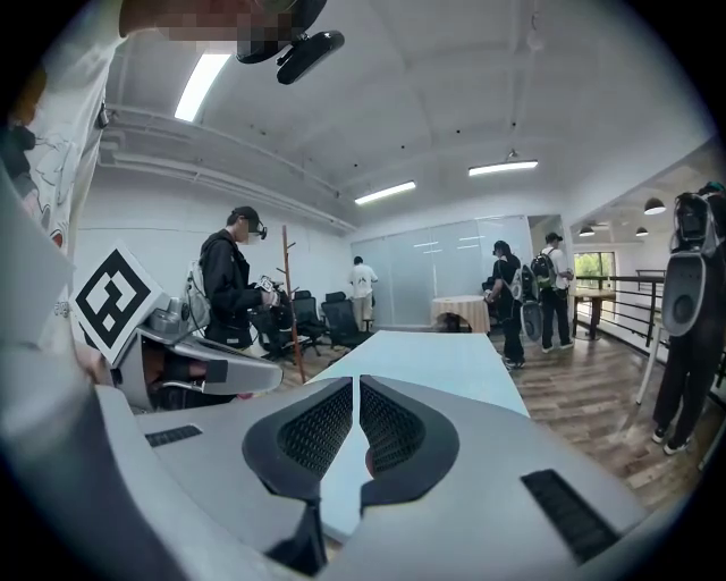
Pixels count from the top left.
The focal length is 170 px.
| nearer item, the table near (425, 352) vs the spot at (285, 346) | the table near (425, 352) |
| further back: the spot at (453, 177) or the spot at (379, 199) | the spot at (379, 199) |
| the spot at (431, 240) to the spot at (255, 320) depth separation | 148 cm |
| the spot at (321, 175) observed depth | 323 cm |
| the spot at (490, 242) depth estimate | 304 cm |
